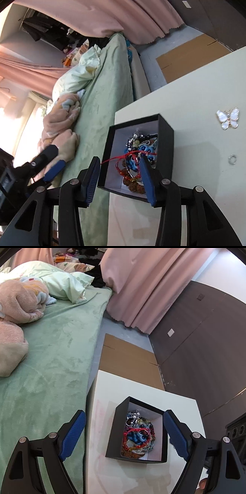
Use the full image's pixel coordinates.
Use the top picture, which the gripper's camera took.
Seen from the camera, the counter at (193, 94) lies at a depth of 7 inches.
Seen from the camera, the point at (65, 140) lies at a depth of 16 inches.
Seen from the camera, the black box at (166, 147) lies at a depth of 6 inches.
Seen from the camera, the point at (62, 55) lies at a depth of 75 inches.
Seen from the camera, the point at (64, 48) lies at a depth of 63 inches.
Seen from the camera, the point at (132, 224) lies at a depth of 6 inches.
